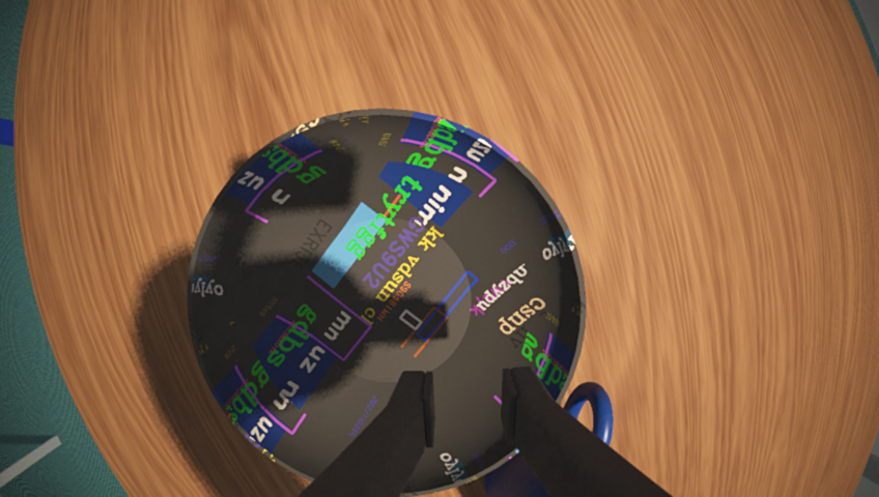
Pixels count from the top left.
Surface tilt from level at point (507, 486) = 90°
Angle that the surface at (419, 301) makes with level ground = 0°
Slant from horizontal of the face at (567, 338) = 74°
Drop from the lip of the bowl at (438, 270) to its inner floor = 46 millimeters
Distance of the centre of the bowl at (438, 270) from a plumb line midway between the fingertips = 34 millimeters
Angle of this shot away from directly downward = 6°
